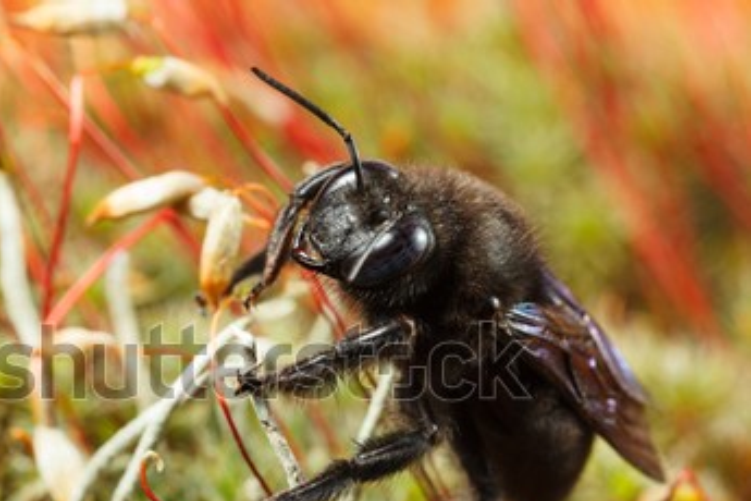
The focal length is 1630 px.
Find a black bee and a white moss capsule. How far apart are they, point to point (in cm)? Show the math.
Black bee: at (449, 345), depth: about 8.3 cm
White moss capsule: at (149, 194), depth: about 8.5 cm
Offset in the image plane: about 1.7 cm
Depth offset = 8.5 - 8.3 = 0.2 cm
Straight-line distance = sqrt(offset in the image plane^2 + depth offset^2) = sqrt(1.7^2 + 0.2^2) = 1.7 cm
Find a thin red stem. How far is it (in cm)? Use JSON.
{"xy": [66, 186], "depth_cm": 9.0}
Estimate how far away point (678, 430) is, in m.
0.105
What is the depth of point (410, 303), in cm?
8.2
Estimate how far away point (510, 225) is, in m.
0.084
